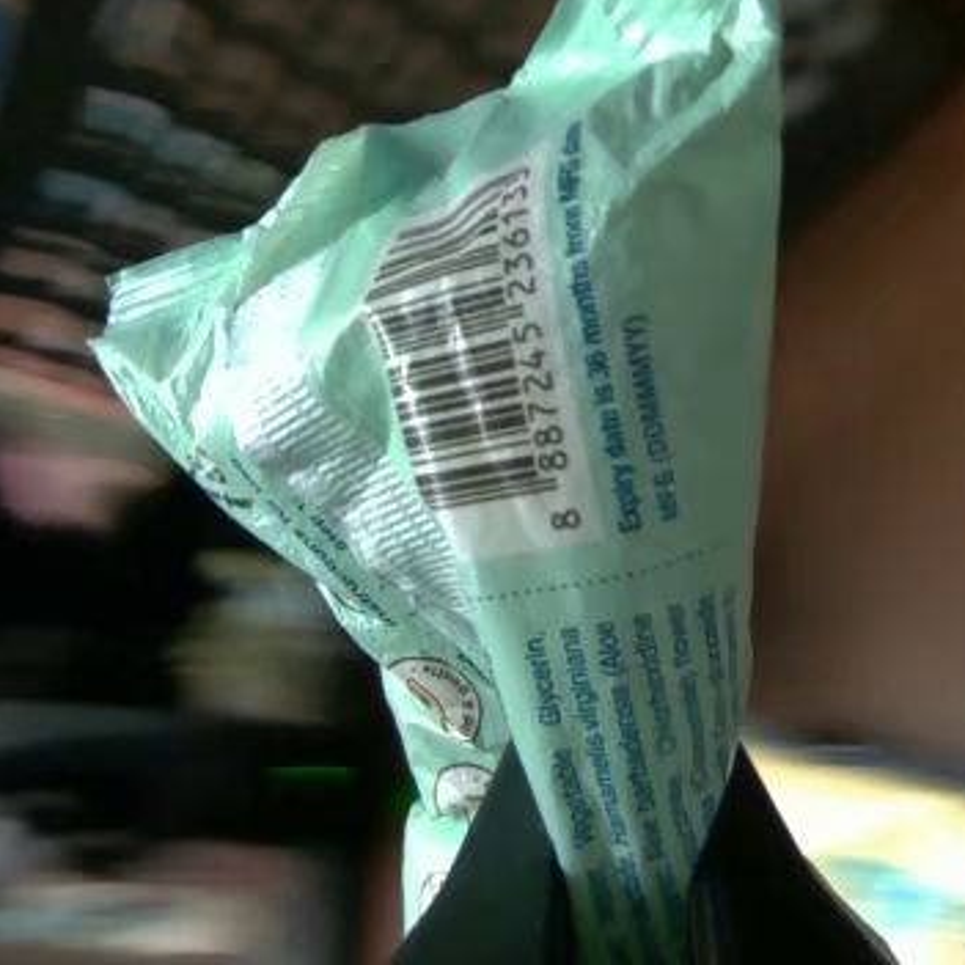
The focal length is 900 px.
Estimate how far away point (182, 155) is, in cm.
30.2
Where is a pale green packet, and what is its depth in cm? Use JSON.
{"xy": [441, 369], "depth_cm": 6.8}
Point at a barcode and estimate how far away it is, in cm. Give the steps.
Position in the image: (460, 295)
Edges: (448, 208), (502, 551)
Apparent size = √((502 - 448)² + (551 - 208)²) = 347 px
Actual size ≈ 2.8 cm
Distance from the camera = focal length · actual size / apparent size = 900 · 2.8 / 347 = 7.3 cm
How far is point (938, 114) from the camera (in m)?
0.34
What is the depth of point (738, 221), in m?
0.07
